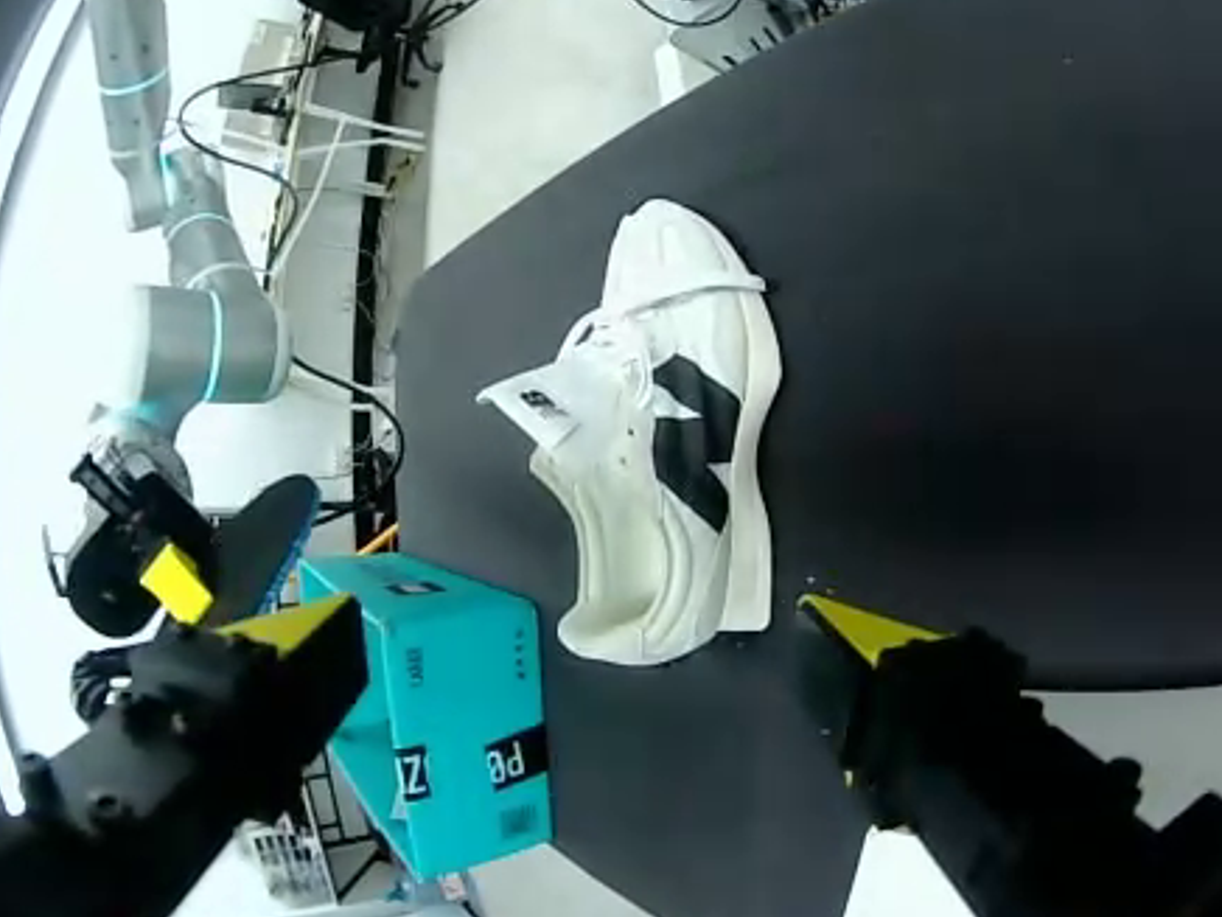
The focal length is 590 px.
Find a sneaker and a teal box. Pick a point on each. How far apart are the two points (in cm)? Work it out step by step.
Sneaker: at (648, 410), depth ≈ 31.9 cm
Teal box: at (441, 755), depth ≈ 45.6 cm
Gap across the image ≈ 35.4 cm
Depth gap = 45.6 - 31.9 = 13.7 cm
Distance = sqrt(gap across the image^2 + depth gap^2) = sqrt(35.4^2 + 13.7^2) = 38.0 cm
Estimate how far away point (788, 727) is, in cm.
31.3
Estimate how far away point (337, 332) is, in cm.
326.7
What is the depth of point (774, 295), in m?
0.347
